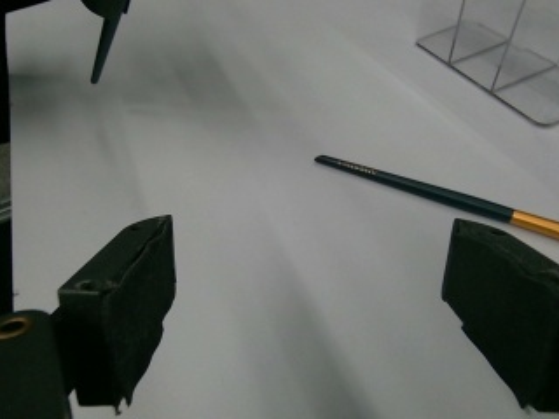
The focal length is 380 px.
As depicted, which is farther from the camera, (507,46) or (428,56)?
(428,56)

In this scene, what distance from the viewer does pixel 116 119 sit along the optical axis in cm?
29.6

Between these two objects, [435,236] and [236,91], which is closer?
[435,236]

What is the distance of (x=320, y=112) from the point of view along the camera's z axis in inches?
10.54

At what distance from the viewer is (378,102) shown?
266 millimetres

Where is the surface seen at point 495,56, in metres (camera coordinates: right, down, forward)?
(0.137, -0.097, 0.242)

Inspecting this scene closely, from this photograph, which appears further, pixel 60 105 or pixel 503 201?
pixel 60 105

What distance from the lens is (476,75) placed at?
0.857ft

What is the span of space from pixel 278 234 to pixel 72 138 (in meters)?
0.191

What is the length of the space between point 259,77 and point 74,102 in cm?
16.0

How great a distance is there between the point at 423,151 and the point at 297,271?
0.361ft

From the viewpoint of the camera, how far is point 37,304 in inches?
7.81

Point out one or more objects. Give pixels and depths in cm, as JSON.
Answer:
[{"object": "loose brush", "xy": [442, 198], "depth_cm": 20.3}]

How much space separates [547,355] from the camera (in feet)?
0.222

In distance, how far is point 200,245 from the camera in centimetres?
21.0

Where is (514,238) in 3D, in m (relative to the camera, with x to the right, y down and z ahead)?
(0.052, 0.006, 0.085)

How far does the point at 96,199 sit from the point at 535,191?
0.845 feet

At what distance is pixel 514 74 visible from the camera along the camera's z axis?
0.779ft
